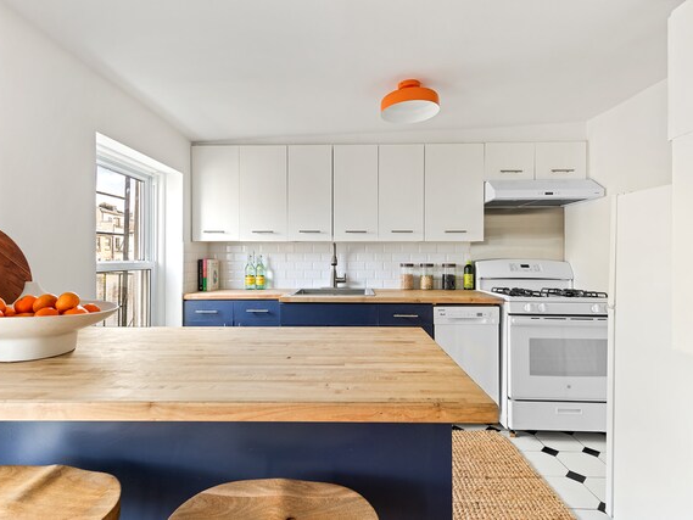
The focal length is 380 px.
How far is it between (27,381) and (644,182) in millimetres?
3165

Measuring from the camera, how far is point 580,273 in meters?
3.10

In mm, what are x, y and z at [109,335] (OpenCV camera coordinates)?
(-887, 282, 1390)

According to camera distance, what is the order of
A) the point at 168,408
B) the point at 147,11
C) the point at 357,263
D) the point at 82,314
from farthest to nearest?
1. the point at 357,263
2. the point at 147,11
3. the point at 82,314
4. the point at 168,408

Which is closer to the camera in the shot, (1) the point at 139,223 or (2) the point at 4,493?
(2) the point at 4,493

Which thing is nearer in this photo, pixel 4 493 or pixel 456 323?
pixel 4 493

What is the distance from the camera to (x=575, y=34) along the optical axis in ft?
5.98

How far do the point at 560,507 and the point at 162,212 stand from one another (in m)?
3.18

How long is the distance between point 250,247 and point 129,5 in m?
2.14

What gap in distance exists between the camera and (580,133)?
3102 mm

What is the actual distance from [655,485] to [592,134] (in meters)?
2.48

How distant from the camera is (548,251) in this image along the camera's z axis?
334 centimetres

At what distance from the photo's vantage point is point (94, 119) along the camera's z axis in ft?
6.40

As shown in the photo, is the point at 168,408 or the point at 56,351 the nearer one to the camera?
the point at 168,408

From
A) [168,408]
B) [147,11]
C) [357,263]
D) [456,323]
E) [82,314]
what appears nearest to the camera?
[168,408]

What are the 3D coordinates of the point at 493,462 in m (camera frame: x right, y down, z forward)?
(0.86, 1.18, 2.25)

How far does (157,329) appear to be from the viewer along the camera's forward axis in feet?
4.85

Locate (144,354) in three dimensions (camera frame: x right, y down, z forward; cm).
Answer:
(-60, 28, 111)

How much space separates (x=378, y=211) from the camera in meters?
3.12

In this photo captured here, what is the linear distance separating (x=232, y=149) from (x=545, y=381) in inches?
116

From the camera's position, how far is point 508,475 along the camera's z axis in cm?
211

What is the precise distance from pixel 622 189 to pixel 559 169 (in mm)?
513

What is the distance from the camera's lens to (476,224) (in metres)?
3.10
